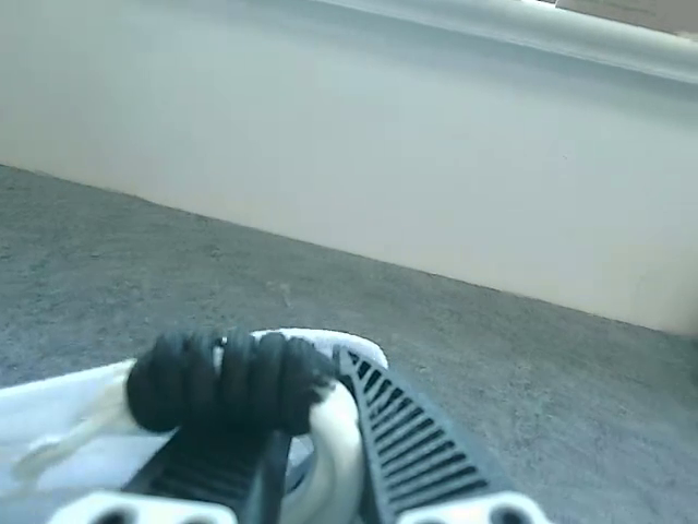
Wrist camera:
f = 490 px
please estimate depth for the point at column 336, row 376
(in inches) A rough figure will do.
4
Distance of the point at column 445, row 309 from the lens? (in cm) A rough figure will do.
48
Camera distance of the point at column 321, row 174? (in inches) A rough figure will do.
20
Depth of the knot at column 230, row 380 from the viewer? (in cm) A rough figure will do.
10
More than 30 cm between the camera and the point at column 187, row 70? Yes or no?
Yes.
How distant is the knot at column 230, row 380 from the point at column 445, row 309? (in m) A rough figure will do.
0.40
